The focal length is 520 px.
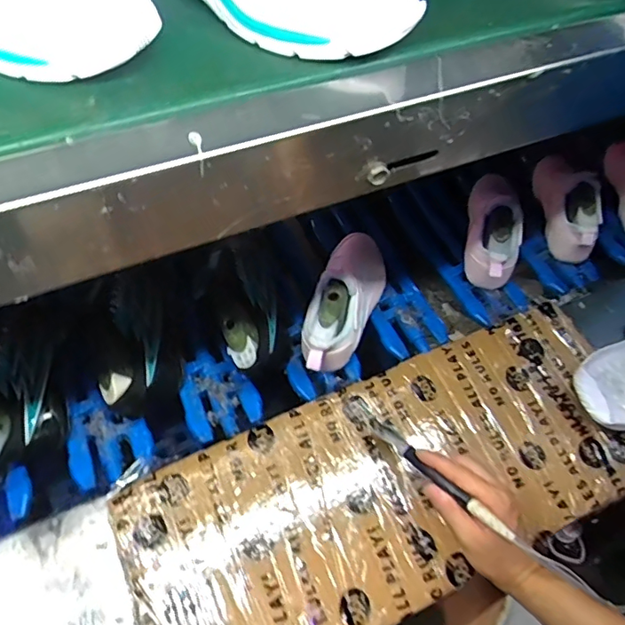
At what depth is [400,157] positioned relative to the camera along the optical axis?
0.377 m

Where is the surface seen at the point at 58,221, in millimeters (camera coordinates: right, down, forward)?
(-144, -52, 294)

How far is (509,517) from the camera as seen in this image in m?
0.495

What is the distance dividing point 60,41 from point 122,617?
49.3 centimetres

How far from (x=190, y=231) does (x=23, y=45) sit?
14.8 centimetres

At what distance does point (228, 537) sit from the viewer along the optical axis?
21.18 inches

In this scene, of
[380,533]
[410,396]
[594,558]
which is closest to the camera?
[380,533]

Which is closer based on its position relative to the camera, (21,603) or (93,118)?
(93,118)

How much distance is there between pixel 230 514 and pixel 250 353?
17.9 cm

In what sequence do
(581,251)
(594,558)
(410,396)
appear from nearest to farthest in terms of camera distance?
(410,396)
(581,251)
(594,558)

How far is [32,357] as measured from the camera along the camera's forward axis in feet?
2.031

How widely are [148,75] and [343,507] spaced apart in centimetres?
45.2

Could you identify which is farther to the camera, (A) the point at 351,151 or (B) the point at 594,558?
(B) the point at 594,558

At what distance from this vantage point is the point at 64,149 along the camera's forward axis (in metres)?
0.294

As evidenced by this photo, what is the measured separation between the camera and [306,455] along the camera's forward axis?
23.05 inches

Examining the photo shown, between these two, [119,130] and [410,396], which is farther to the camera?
[410,396]

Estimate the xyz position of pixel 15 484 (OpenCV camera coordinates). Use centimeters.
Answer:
(-33.7, 19.5, 59.0)

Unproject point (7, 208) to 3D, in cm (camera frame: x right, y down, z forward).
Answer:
(-16.0, -5.5, 27.3)

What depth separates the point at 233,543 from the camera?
53.6 cm

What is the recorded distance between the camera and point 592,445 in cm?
61.9

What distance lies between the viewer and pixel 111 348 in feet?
2.029

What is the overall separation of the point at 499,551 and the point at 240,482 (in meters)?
0.270

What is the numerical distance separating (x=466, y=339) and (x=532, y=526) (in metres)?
0.229
